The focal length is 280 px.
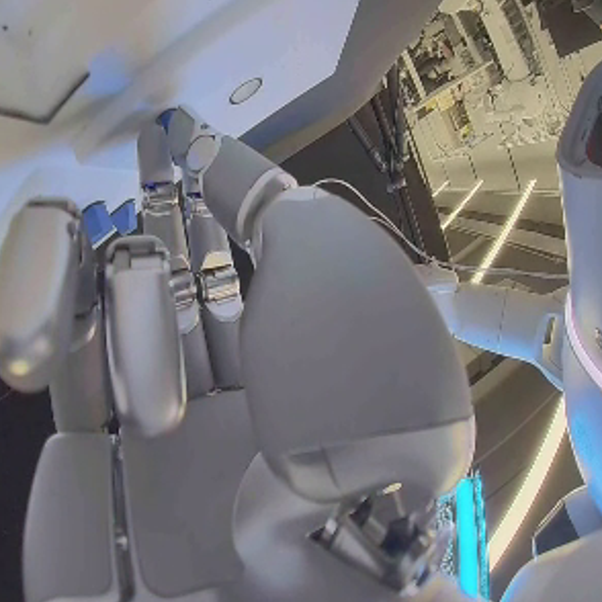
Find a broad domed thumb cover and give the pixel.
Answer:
(355, 351)

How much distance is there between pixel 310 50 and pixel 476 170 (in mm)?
4758

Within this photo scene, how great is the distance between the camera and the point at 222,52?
0.301ft

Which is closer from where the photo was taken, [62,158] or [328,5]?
[62,158]

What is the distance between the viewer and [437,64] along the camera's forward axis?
252.3cm

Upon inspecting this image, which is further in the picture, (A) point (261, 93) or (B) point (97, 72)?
(A) point (261, 93)

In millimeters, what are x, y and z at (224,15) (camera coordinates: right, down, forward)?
(-26, -82, 73)

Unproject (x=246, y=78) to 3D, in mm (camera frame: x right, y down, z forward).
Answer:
(-29, -99, 129)

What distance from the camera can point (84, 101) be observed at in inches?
2.54

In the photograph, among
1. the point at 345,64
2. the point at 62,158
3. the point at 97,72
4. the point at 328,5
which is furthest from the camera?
the point at 345,64

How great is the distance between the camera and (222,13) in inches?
2.81

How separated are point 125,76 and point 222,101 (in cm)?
7.4

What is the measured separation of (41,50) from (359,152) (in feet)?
2.312

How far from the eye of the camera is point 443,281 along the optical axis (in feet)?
1.541

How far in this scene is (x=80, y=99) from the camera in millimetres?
62

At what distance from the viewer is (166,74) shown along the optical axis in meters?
0.082

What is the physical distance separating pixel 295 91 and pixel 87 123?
0.181 metres

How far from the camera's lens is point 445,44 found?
7.741 feet
